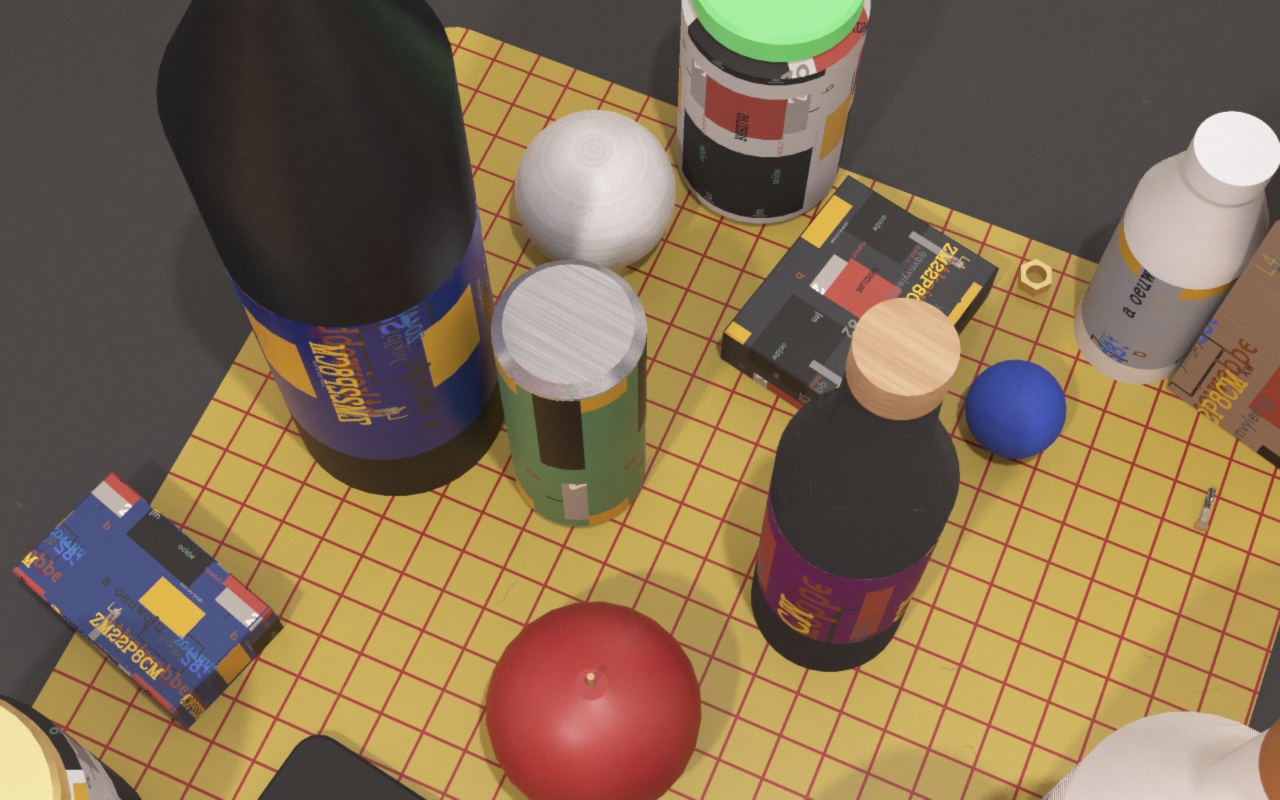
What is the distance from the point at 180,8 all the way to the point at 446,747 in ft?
1.206

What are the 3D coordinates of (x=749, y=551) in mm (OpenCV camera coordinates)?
(44, 60, 718)

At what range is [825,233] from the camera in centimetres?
74.6

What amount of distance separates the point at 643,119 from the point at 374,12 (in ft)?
1.017

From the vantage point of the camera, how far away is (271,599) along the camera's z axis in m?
0.710

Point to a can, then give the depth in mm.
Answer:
[573, 389], 602 mm

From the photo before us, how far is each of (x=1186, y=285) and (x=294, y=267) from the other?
0.329 metres

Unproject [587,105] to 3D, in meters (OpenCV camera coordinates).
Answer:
(-0.023, -0.131, 0.802)

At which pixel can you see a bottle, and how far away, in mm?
[1178, 251], 653 mm

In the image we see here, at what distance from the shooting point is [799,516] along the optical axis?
57.4cm

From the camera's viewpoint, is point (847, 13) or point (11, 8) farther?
point (11, 8)

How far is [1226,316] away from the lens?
679 mm

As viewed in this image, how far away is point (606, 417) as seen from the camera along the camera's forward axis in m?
0.625

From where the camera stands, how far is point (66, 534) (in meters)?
0.693

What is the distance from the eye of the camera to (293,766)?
67.5 cm

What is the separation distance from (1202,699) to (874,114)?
0.288 metres

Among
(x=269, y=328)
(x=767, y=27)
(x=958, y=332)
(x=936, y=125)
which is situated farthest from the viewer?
(x=936, y=125)

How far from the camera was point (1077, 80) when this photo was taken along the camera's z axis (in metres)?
0.810

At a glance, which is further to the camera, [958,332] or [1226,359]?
[958,332]
